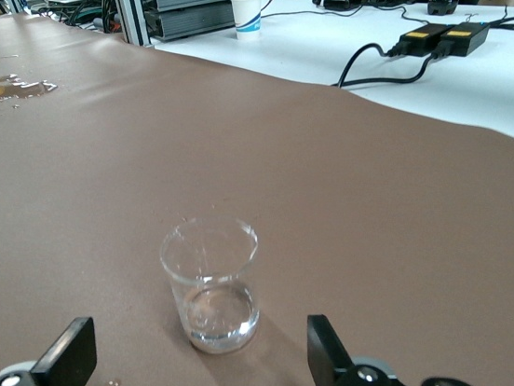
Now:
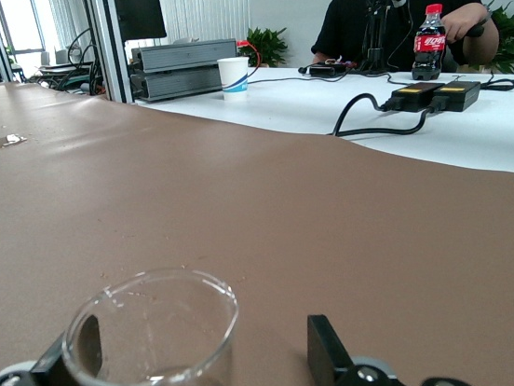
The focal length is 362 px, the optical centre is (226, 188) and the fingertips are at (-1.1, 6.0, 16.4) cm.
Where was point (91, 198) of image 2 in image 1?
[131, 147]
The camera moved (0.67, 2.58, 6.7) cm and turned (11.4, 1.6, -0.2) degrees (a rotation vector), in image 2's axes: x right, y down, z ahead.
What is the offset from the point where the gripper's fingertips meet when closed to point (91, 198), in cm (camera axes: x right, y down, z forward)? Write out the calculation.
Match in image 1: (131, 147)
Lens distortion: small
Corrected for the turn = (131, 147) rotated by (-11.4, -1.6, 0.2) degrees = (120, 219)
Parallax in x = 120 - 91 = 29 px
Pixels from centre = 120 - 226 = -106 px
Depth = (focal length · move right - pixels from centre · move ahead) / parallax = (362 · 0.67 - (-106) · 6.7) / 29 = (242.54 - (-710.2)) / 29 = 952.74 / 29 = 32.9 cm
Right of the camera = (x - centre x) · depth / focal length = (91 - 226) · 32.9 / 362 = -12.3 cm
Down from the camera = (y - centre y) · depth / focal length = (198 - 188) · 32.9 / 362 = 0.9 cm
Offset = (right, down, depth) - fingertips = (-12.3, 0.9, 32.9) - (-1.1, 6.0, 16.4) = (-11.2, -5.1, 16.5) cm
Between the fingers? no
